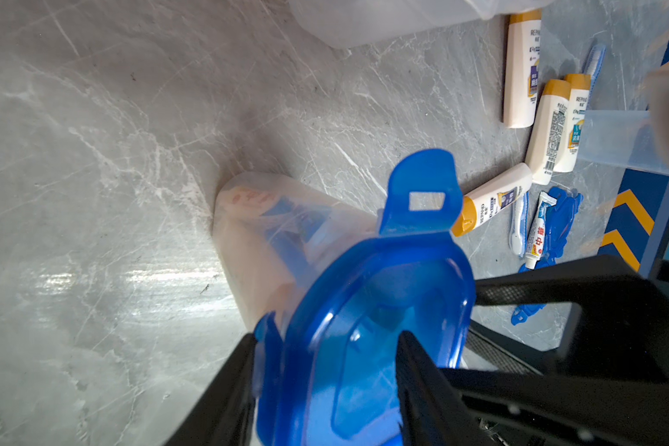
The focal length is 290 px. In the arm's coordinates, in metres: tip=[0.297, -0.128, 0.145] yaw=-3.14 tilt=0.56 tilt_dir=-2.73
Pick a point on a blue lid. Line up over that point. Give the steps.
Blue lid: at (397, 284)
Spot straight below the gripper: (329, 348)
Gap right in the image ≈ 0.018 m
Gap up in the image ≈ 0.023 m
Image right, in the arm's axes = (cos(yaw), sin(yaw)) = (cos(-3.14), sin(-3.14)) = (-1.000, -0.002)
Image up, in the arm's axes = (-sin(yaw), cos(yaw)) = (0.002, -1.000)
Move = gap right * image right + gap up * image up = 0.018 * (-1.000, -0.002) + 0.023 * (0.002, -1.000) = (-0.018, -0.023) m
Target = tip + move = (0.297, -0.128) + (-0.018, -0.023) = (0.279, -0.151) m
Length of the move = sqrt((-0.018)^2 + (-0.023)^2) = 0.029 m
Lined up before the move (within 0.02 m)? 0.029 >= 0.02, so no
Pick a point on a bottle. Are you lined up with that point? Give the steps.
Bottle: at (525, 23)
Spot straight below the gripper: (329, 348)
Gap right in the image ≈ 0.289 m
Gap up in the image ≈ 0.144 m
Image right, in the arm's axes = (cos(yaw), sin(yaw)) = (cos(-3.14), sin(-3.14)) = (-1.000, -0.002)
Image up, in the arm's axes = (-sin(yaw), cos(yaw)) = (0.002, -1.000)
Move = gap right * image right + gap up * image up = 0.289 * (-1.000, -0.002) + 0.144 * (0.002, -1.000) = (-0.289, -0.145) m
Target = tip + move = (0.297, -0.128) + (-0.289, -0.145) = (0.008, -0.273) m
Length of the move = sqrt((-0.289)^2 + (-0.145)^2) = 0.323 m
Lined up (within 0.02 m)? 0.323 >= 0.02, so no
